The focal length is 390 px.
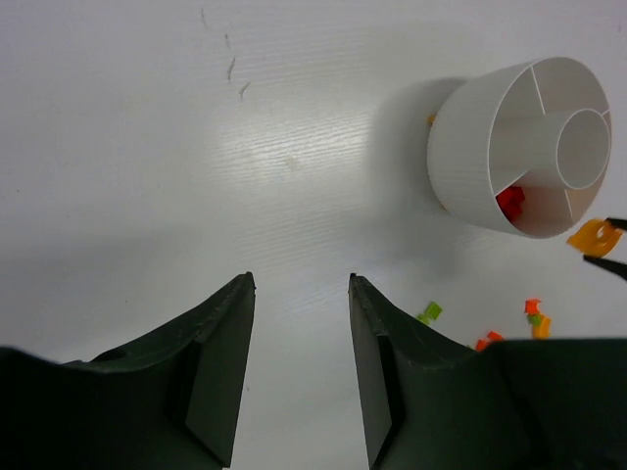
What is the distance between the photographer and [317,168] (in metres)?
0.337

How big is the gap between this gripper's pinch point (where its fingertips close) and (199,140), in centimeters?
19.3

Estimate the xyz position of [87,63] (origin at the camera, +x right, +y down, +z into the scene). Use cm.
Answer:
(-15.7, -11.8, 26.0)

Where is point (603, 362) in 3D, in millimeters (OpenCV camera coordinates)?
(25, 11, 32)

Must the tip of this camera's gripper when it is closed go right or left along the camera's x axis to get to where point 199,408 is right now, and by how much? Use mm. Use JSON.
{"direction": "left", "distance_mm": 20}

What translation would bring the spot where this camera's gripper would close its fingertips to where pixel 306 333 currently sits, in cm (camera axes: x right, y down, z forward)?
(-0.4, 7.3, 21.2)

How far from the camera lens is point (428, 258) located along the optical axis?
0.402m

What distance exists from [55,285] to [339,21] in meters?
0.305

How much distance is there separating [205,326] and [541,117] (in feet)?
1.044

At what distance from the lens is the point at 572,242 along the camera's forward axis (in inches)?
12.43

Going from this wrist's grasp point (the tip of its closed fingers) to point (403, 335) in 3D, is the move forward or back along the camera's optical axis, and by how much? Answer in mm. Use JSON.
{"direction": "back", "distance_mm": 64}

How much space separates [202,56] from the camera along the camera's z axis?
0.287m

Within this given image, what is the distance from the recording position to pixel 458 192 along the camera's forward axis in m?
0.332

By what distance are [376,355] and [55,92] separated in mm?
283

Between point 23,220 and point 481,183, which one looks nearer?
point 23,220

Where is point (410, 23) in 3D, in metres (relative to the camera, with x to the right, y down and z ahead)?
(0.086, -0.194, 0.348)

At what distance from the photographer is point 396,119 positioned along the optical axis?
35.9 centimetres

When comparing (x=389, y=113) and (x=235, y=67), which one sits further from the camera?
(x=389, y=113)

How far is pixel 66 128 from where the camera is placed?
262 millimetres

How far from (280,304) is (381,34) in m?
0.257

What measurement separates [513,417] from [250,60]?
12.43 inches

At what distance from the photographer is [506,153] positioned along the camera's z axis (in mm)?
324

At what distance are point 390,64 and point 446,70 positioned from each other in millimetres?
64

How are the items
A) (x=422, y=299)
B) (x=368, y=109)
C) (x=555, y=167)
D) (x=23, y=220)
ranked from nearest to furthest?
(x=23, y=220), (x=555, y=167), (x=368, y=109), (x=422, y=299)

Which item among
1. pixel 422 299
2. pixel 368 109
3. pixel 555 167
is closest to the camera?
pixel 555 167

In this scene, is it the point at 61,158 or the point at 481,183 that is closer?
the point at 61,158

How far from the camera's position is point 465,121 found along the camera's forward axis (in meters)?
0.313
